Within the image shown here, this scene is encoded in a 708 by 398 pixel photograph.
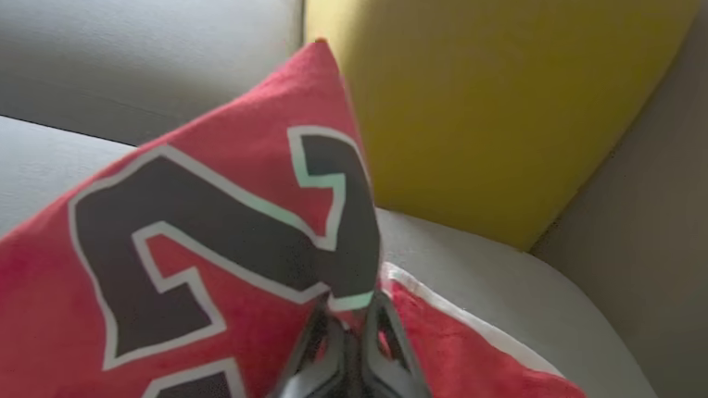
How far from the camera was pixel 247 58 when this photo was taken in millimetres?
630

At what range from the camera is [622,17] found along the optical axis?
39.6 cm

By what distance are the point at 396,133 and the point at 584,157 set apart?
19.2cm

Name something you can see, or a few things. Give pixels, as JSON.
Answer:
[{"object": "jersey", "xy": [30, 375]}]

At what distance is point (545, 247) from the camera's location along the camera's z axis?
1.767 feet

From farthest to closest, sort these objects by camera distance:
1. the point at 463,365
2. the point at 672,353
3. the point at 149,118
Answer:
the point at 149,118, the point at 672,353, the point at 463,365

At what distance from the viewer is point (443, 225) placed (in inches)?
18.61

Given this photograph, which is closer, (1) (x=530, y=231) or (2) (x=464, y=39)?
(2) (x=464, y=39)

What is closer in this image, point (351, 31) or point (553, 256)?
point (351, 31)

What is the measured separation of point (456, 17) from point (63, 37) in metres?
0.41

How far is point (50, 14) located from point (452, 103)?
46.2cm

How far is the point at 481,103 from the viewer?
439 millimetres

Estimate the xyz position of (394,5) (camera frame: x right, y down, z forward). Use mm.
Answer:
(35, -170, 412)

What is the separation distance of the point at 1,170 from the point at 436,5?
35.1 cm

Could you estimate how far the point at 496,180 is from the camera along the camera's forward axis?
0.48 m

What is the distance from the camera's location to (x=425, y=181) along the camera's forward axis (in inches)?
19.18

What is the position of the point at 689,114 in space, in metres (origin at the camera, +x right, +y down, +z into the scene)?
(0.296, -0.074, 0.408)

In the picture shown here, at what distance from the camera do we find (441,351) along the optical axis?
217 mm
